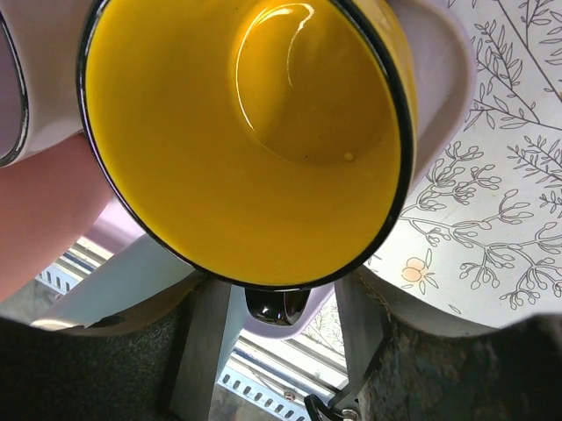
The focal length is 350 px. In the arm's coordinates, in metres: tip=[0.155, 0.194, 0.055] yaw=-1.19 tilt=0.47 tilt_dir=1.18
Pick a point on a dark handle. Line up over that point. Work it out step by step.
Dark handle: at (279, 309)
Where the gripper would land: (282, 257)
Error right in the image ≈ 0.006 m
Error up in the image ≈ -0.008 m
Image right, in the arm's axes = (cos(yaw), sin(yaw)) = (cos(-1.19), sin(-1.19)) = (0.372, -0.928)
Image up, in the arm's axes = (-sin(yaw), cos(yaw)) = (0.928, 0.372)
Move = error right × image right + error up × image up = 0.006 × (0.372, -0.928) + (-0.008) × (0.928, 0.372) = (-0.005, -0.009) m
New position = tip + move = (0.155, 0.194) + (-0.005, -0.009) = (0.150, 0.185) m
Distance to move = √((-0.005)² + (-0.009)²) = 0.010 m
Already lined up (within 0.02 m)? 0.010 < 0.02, so yes
